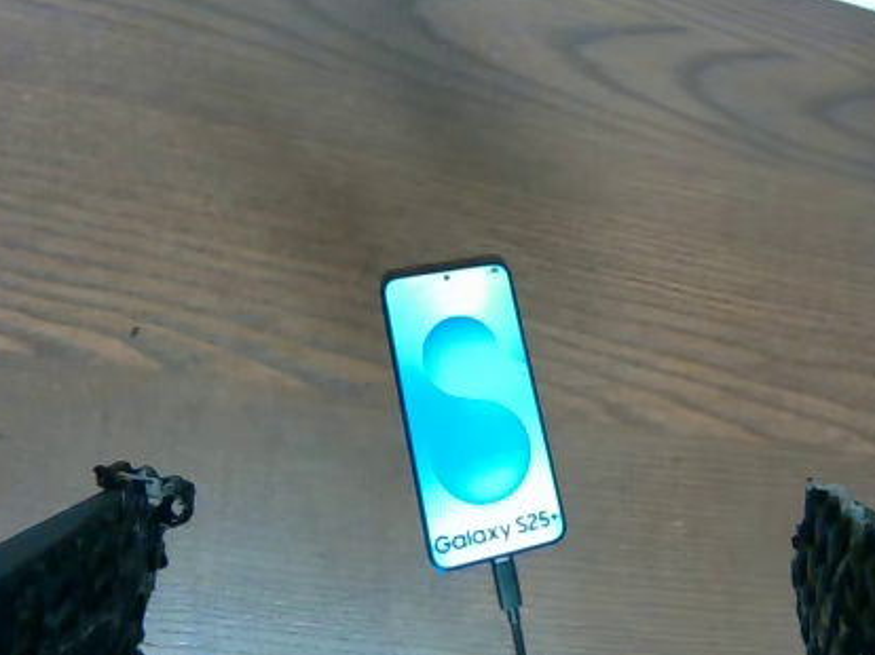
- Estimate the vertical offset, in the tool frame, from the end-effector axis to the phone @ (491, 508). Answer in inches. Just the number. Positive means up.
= -7.5
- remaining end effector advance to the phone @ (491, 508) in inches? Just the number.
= 8.1
